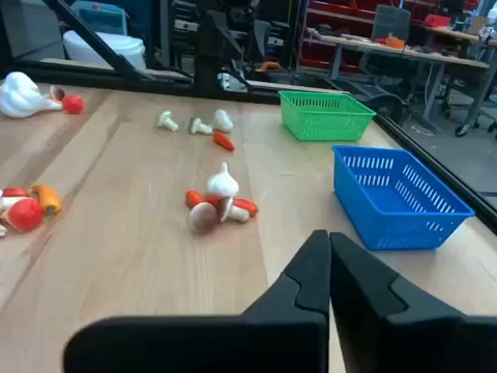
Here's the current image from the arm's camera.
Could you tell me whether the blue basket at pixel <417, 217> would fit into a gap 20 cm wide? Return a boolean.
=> True
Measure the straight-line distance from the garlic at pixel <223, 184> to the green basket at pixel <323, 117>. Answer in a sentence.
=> The distance from the garlic at pixel <223, 184> to the green basket at pixel <323, 117> is 24.3 cm.
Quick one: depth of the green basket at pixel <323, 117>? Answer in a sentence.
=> The green basket at pixel <323, 117> appears at a camera distance of 55.6 cm.
